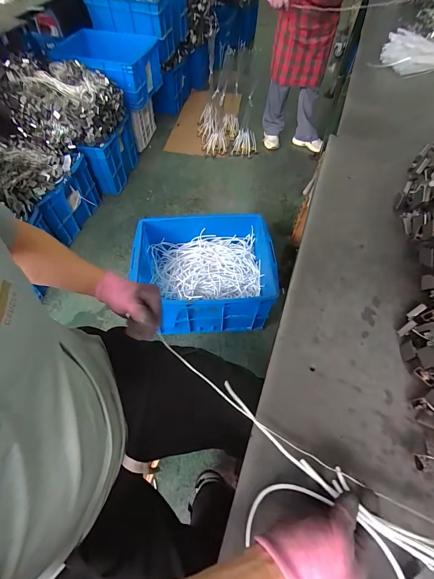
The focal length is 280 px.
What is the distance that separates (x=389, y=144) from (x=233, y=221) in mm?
616

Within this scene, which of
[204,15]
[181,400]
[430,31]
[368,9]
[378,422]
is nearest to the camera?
[378,422]

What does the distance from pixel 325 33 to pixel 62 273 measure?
187.2cm

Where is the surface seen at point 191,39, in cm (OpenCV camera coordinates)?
(-19.8, -194.8, 206.5)

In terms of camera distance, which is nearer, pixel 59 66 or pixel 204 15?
pixel 59 66

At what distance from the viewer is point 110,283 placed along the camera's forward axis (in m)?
0.432

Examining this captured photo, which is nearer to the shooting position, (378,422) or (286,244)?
(378,422)

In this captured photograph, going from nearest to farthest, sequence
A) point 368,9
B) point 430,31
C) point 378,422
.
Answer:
point 378,422, point 430,31, point 368,9

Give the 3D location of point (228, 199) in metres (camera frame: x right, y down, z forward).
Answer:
(0.064, -0.551, 1.679)

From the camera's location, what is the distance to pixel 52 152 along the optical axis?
4.403 feet

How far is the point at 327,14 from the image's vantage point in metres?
1.335

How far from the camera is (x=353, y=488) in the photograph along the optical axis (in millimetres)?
362

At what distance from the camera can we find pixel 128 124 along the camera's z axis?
1589 mm

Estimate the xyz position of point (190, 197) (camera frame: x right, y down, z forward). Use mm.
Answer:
(-167, -574, 1702)

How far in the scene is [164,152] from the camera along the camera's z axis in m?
1.900

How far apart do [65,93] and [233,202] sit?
1026 millimetres

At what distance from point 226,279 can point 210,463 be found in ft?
2.259

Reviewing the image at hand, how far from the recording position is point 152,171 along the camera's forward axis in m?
1.853

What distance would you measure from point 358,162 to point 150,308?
645mm

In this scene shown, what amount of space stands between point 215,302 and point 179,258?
0.347 metres

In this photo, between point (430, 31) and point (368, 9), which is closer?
point (430, 31)

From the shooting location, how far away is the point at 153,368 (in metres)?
0.527

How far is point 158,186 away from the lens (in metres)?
1.673
